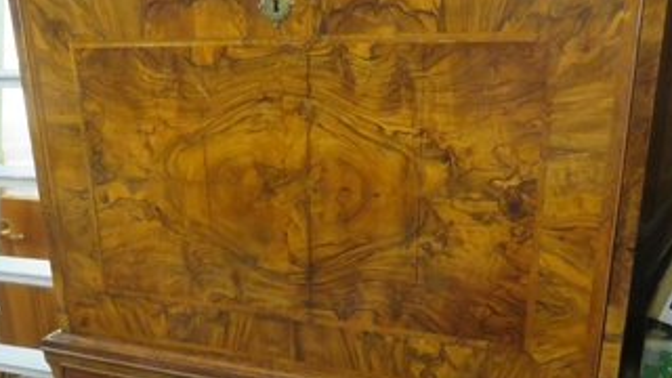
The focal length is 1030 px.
Query: How far does the burr walnut veneer panel at 353,164 lie from the point of view of this shot? Measure in meters. No need to be exact. Digits only.
Result: 1.8
